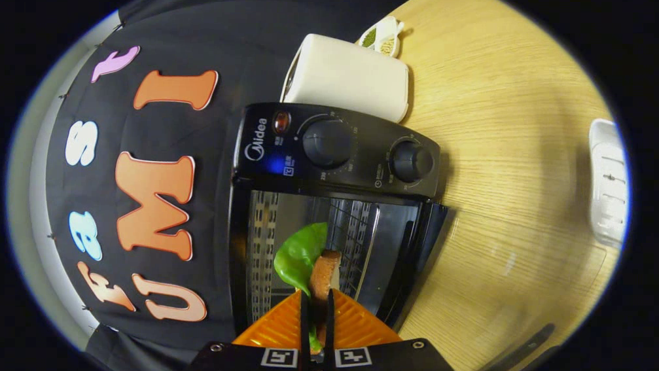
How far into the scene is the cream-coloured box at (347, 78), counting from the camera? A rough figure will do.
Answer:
22 centimeters
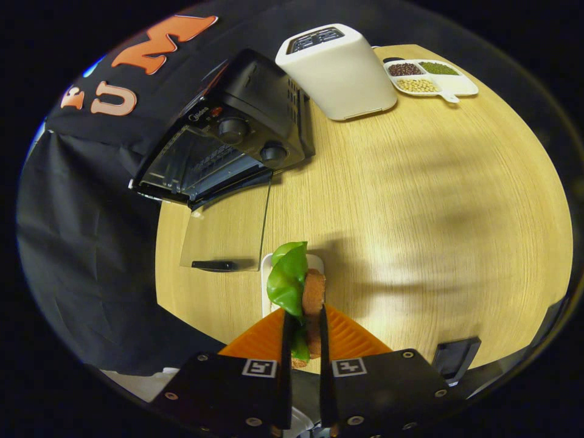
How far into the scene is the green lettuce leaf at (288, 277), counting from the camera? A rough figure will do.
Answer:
13 centimeters
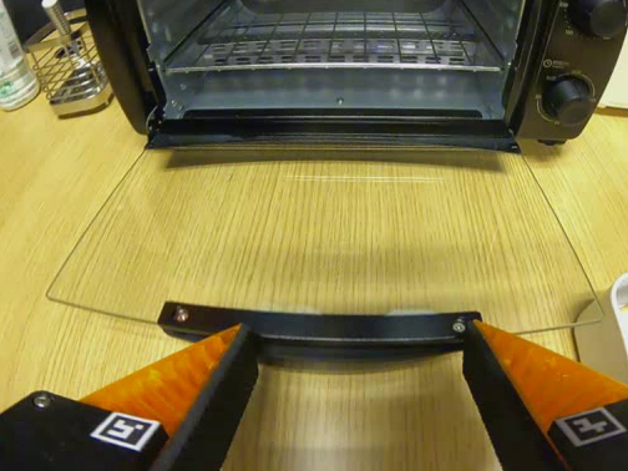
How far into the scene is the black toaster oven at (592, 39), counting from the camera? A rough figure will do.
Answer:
17 centimeters
